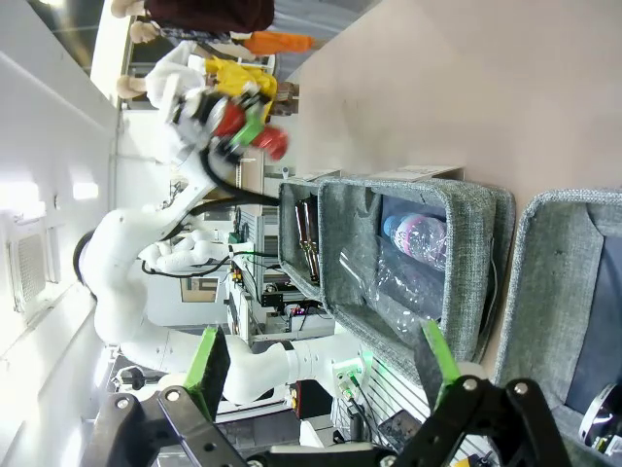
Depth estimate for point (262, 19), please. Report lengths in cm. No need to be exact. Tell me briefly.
167 cm.

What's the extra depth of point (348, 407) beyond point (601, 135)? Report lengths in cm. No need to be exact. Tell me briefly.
68 cm more distance.

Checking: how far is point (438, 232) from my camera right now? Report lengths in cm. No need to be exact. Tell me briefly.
Its depth is about 39 cm.

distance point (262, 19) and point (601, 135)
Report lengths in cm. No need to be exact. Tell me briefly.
192 cm

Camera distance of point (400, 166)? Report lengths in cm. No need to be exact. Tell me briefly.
Close to 52 cm.

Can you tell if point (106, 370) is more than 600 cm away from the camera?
No

